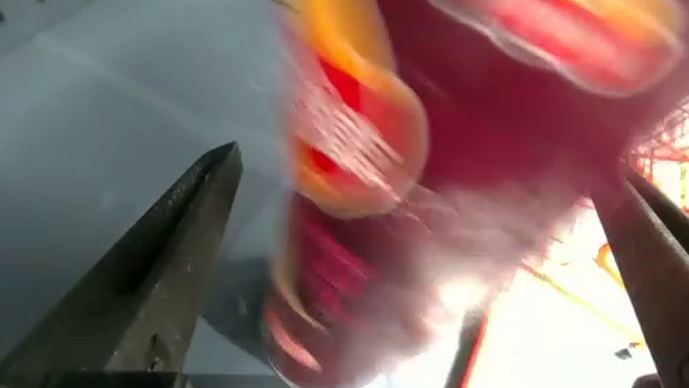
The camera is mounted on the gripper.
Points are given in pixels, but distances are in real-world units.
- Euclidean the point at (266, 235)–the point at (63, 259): 8.5 centimetres
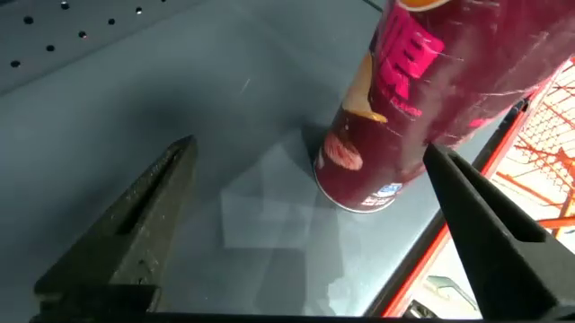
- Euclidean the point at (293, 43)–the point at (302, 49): 1.1 centimetres
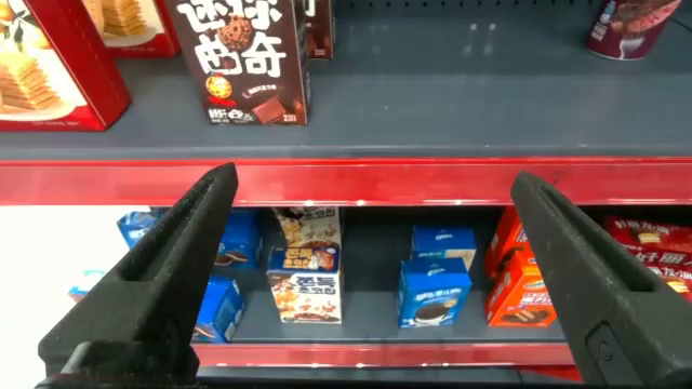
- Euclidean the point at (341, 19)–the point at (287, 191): 29.2 centimetres
